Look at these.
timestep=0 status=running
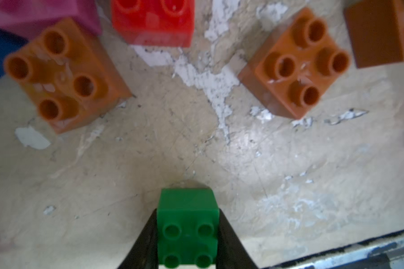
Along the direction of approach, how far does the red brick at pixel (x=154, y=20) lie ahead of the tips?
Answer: Estimated 0.3 inches.
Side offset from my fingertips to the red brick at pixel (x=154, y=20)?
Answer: Around 0.5 inches left.
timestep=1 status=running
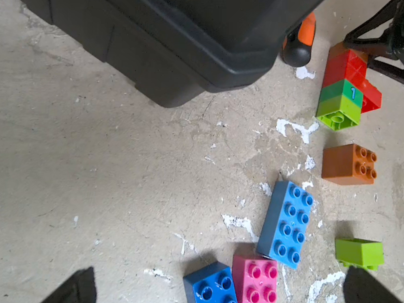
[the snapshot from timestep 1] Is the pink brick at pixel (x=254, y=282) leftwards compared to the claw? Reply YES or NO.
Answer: NO.
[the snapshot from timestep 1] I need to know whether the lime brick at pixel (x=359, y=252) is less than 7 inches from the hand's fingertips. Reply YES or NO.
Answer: NO.
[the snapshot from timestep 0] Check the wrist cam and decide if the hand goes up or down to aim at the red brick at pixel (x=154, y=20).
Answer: I'd say up.
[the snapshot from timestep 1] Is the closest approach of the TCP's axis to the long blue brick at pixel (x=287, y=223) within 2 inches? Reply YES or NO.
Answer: NO.
